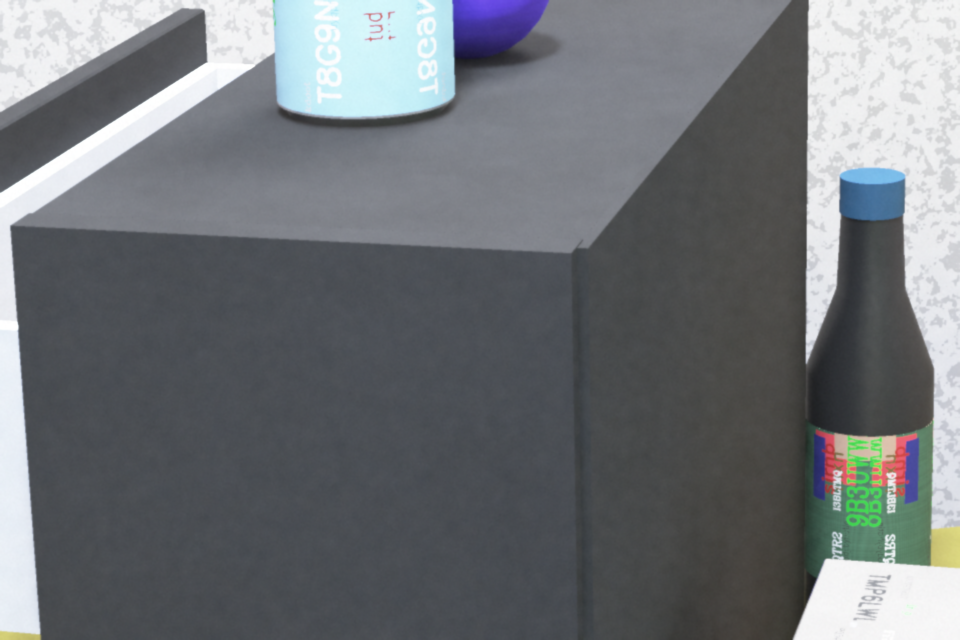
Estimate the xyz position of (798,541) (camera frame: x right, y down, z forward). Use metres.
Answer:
(0.148, 0.103, 1.399)

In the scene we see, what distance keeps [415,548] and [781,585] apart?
16.45 inches

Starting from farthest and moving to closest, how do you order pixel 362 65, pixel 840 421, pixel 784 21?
1. pixel 840 421
2. pixel 784 21
3. pixel 362 65

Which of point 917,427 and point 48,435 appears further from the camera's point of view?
point 917,427

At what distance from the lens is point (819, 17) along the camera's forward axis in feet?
5.672

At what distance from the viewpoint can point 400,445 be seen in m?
0.961

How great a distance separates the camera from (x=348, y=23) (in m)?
1.078

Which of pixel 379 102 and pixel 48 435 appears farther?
pixel 379 102

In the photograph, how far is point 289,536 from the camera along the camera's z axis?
3.220ft

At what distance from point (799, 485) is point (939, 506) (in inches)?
18.17

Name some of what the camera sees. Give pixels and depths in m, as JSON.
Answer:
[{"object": "bottle", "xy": [869, 395], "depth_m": 1.377}]

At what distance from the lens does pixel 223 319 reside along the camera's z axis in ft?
3.164

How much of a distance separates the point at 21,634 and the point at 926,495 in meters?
0.446

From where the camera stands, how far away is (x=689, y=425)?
43.93 inches

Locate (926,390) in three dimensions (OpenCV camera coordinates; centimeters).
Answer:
(20.6, 3.3, 138.9)

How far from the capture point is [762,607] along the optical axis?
1306mm

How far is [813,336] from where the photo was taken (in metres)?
1.786

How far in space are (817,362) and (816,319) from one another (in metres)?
0.393
